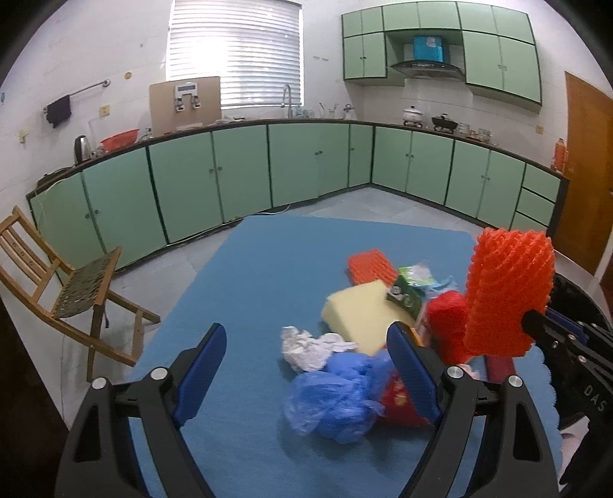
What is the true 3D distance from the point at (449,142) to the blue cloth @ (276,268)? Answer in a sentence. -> They're about 214.4 cm apart.
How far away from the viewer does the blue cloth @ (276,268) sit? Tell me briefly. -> Estimated at 38.9 cm.
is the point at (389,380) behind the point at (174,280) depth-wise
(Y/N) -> N
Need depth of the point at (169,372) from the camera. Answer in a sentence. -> I'd estimate 6.4 cm.
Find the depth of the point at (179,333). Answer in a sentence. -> It's roughly 26.7 cm from the lens.
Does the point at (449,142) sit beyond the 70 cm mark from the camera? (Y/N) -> Y
